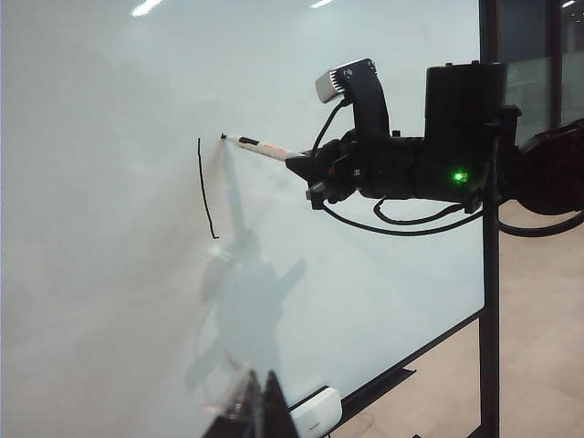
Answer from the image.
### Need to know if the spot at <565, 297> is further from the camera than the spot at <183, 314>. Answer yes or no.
Yes

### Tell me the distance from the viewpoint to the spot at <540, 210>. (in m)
Roughly 0.315 metres

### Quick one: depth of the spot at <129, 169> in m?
Roughly 0.465 metres

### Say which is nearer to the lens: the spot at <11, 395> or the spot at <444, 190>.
The spot at <444, 190>

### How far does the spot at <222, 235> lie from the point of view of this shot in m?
Roughly 0.541 metres

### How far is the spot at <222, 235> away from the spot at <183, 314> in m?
Roughly 0.110 metres

